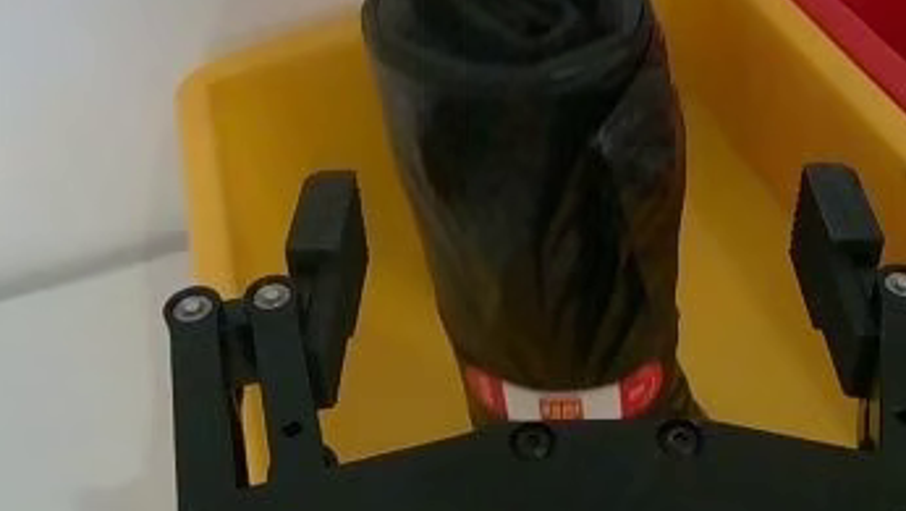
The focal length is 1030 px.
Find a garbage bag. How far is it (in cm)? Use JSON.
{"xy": [522, 132], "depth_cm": 14.1}
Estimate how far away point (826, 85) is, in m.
0.28
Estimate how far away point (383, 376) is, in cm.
31.0
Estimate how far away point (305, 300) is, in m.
0.14
